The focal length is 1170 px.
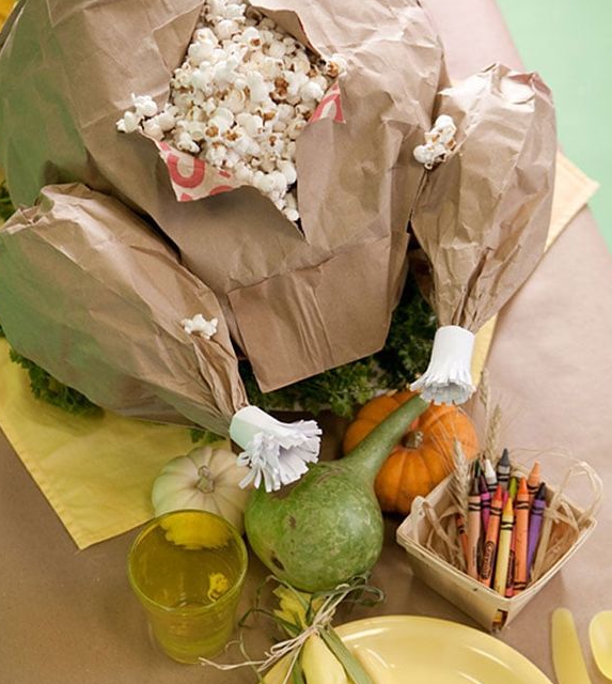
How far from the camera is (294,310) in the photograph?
115 cm

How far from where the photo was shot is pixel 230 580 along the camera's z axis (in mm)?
1087

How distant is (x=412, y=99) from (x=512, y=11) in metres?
1.17

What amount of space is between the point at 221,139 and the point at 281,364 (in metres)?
0.23

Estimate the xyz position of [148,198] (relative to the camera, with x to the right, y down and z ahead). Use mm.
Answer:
(-151, -138, 1123)

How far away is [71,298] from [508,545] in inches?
18.3

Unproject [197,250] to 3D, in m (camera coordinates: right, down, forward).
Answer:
(-0.10, -0.09, 1.12)

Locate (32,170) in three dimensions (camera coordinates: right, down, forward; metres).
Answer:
(-0.28, -0.18, 1.20)

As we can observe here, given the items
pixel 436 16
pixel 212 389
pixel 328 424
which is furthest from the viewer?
pixel 436 16

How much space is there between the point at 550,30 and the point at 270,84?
1.26 meters

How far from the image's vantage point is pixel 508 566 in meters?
1.09

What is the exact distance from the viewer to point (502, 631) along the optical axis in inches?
44.7

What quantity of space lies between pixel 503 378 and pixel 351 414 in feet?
0.65

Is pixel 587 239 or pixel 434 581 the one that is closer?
pixel 434 581

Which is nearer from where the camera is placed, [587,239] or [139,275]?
[139,275]

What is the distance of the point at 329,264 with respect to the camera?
3.78 feet

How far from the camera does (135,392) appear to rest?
3.70 ft

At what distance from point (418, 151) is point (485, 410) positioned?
28 cm

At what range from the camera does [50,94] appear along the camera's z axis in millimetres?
1150

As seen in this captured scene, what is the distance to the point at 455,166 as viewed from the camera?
3.88ft

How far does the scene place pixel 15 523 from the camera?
120 centimetres

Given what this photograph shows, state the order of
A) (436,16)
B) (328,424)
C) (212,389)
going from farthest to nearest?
1. (436,16)
2. (328,424)
3. (212,389)
